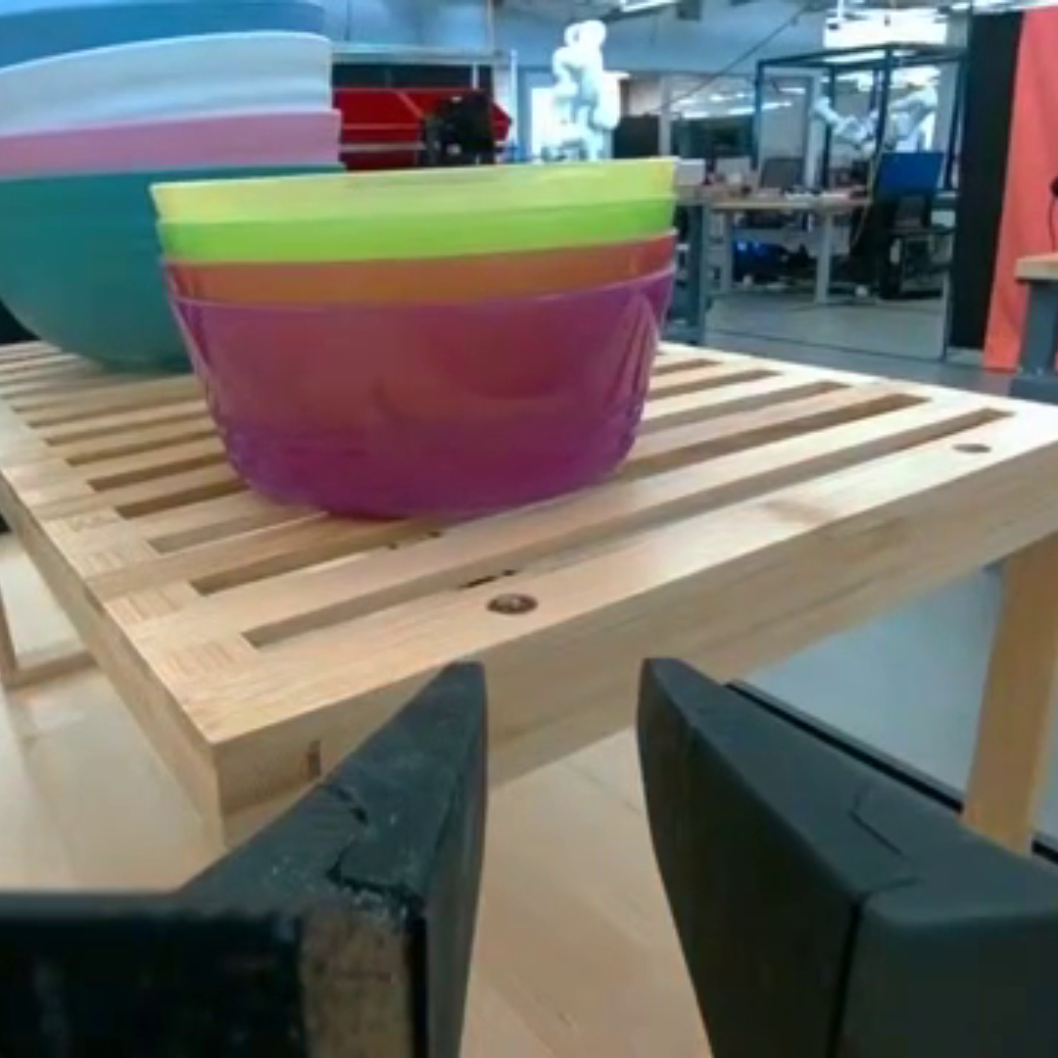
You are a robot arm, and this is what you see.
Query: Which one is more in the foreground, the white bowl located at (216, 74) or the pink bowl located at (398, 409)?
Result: the pink bowl
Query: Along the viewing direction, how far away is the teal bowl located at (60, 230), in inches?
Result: roughly 12.4 inches
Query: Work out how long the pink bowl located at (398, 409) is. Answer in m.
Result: roughly 0.095 metres
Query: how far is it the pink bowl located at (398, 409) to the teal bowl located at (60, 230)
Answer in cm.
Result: roughly 19.1 centimetres
